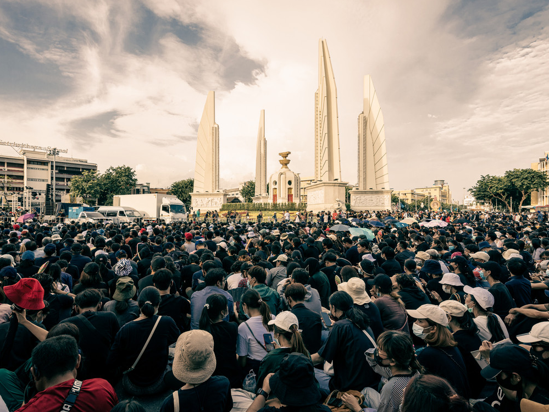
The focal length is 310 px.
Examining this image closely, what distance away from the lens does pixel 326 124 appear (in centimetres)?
4315

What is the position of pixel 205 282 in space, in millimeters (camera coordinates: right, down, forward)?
(-1113, 1228, 4928)

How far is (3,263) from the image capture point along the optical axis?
5423 millimetres

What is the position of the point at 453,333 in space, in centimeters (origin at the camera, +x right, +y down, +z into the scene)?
(191, 136, 344)

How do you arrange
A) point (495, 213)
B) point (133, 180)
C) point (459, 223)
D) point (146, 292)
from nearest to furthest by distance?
point (146, 292)
point (459, 223)
point (495, 213)
point (133, 180)

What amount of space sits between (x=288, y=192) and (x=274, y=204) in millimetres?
16264

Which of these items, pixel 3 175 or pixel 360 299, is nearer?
pixel 360 299

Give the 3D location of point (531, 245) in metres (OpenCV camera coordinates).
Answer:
(7.59, 1.17, 9.59)

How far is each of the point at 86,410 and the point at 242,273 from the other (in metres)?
3.81

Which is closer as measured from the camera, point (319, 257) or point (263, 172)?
point (319, 257)

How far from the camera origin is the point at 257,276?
5.01 meters

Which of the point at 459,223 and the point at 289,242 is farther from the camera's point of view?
the point at 459,223

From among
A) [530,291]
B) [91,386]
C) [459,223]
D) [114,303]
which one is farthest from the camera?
[459,223]

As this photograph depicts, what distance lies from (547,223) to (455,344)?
2054 centimetres

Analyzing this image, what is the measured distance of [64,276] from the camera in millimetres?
5646

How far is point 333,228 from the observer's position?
14.5 metres

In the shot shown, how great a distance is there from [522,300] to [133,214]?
105 ft

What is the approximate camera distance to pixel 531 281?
236 inches

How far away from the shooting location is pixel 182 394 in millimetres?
2263

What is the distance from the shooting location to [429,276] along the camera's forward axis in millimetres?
6012

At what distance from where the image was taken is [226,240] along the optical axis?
11712mm

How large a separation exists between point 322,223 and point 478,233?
8.92m

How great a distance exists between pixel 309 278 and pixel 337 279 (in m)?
0.84
